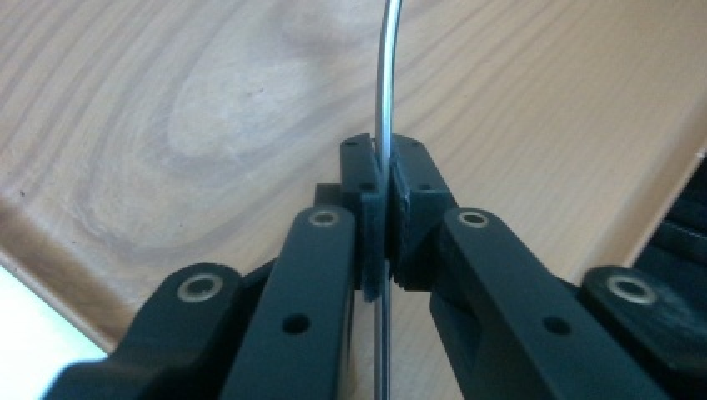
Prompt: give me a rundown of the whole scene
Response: A black two-finger gripper is closed around a thin, shiny metal rod, with a light wood-grain surface behind it. There's a bright pale area at the lower left and something dark past the edge of the wood on the right.

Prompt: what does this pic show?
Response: A black robot gripper holding a thin silvery rod above a wood-grain surface.

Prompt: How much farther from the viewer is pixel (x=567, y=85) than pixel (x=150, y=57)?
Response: Looks like 1.4 inches.

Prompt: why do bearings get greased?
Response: Grease cuts friction and wear between the moving parts and helps keep out dirt and moisture.

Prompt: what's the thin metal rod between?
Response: It's between the two black gripper fingers.

